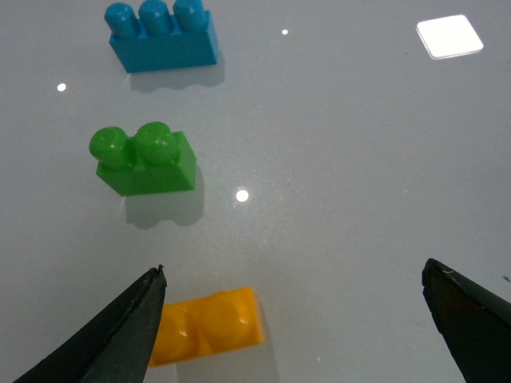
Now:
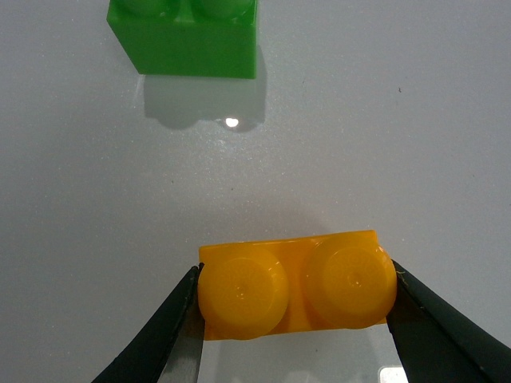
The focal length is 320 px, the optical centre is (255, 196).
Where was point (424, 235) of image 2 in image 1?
[312, 282]
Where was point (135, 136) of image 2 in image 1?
[119, 236]
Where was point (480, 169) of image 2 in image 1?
[350, 230]
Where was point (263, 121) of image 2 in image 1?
[201, 216]
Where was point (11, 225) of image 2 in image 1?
[40, 305]
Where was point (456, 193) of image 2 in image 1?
[334, 249]
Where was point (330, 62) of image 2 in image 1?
[244, 171]
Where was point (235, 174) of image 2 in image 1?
[184, 254]
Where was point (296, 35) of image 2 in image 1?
[222, 157]
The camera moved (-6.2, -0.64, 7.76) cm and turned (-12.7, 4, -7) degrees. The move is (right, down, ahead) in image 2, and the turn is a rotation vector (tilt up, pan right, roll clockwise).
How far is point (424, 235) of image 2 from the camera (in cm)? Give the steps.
Same point in image 1: (312, 282)
Lens distortion: small
Corrected for the turn = (312, 282) rotated by (12.7, -4, 7) degrees = (281, 213)
Parallax in x = 281 - 424 = -143 px
Pixels from centre = 281 - 255 = 26 px
Depth = (focal length * move right - pixels from centre * move ahead) / parallax = (320 * (-6.2) - 26 * 7.76) / (-143) = (-1984 - 201.76) / (-143) = -2185.76 / (-143) = 15.3 cm
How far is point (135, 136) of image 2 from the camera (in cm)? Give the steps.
Same point in image 1: (119, 236)
Lens distortion: small
Corrected for the turn = (119, 236) rotated by (12.7, -4, 7) degrees = (92, 146)
Parallax in x = 92 - 135 = -43 px
Pixels from centre = 92 - 255 = -163 px
Depth = (focal length * move right - pixels from centre * move ahead) / parallax = (320 * (-6.2) - (-163) * 7.76) / (-43) = (-1984 - (-1264.88)) / (-43) = -719.12 / (-43) = 16.7 cm
